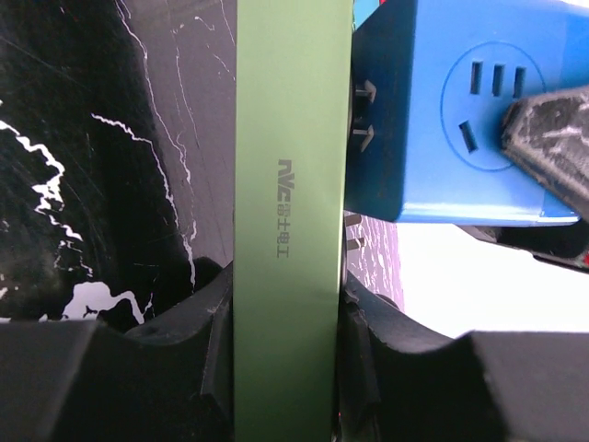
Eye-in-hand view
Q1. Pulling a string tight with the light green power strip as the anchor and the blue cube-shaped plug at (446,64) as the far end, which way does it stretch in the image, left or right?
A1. right

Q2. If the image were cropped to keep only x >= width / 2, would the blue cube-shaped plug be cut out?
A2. no

